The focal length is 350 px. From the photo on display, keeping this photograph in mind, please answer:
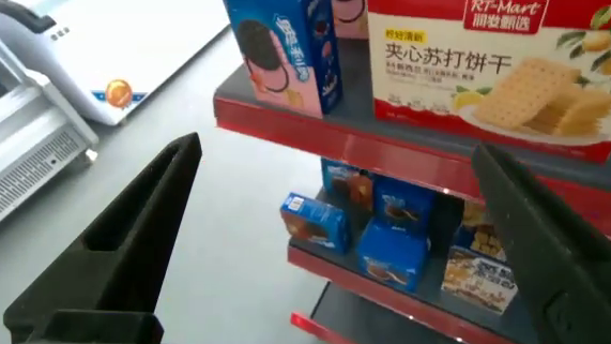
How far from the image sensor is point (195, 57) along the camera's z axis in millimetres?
2344

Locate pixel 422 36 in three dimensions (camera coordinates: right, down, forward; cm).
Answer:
(9.4, -10.8, 27.9)

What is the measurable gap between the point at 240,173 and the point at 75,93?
1022mm

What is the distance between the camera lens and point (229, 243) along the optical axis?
144.7 cm

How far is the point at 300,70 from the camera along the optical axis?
0.350 meters

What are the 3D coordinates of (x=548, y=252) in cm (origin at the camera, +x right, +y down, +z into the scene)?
(6.0, 2.0, 8.5)

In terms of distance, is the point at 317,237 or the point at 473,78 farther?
the point at 317,237

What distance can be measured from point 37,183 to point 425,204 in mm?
1779

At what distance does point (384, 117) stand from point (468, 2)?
144 mm

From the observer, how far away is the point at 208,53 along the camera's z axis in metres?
2.340

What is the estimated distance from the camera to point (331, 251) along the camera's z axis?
76.1 centimetres

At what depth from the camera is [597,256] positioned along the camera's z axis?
0.264ft

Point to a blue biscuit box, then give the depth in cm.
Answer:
(286, 46), 33.6 cm

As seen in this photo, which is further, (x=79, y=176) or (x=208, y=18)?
(x=208, y=18)

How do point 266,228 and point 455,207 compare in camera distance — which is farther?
point 266,228

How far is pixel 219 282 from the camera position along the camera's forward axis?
4.433 ft

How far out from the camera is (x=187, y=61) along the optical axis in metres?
2.321

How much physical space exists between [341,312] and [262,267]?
1.220 feet
